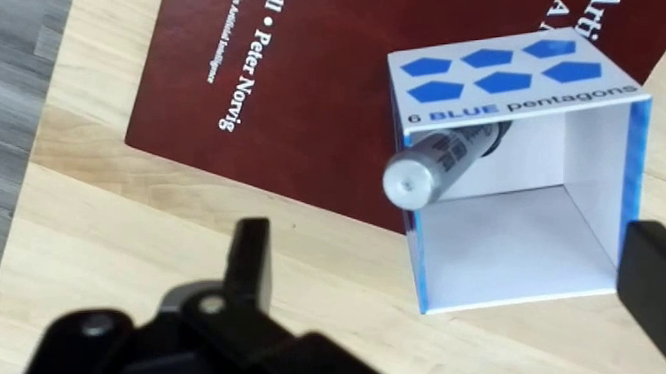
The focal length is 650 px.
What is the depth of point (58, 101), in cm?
37.5
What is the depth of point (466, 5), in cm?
31.3
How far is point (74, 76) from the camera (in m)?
0.368
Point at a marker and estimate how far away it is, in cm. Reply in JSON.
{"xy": [430, 165], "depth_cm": 21.3}
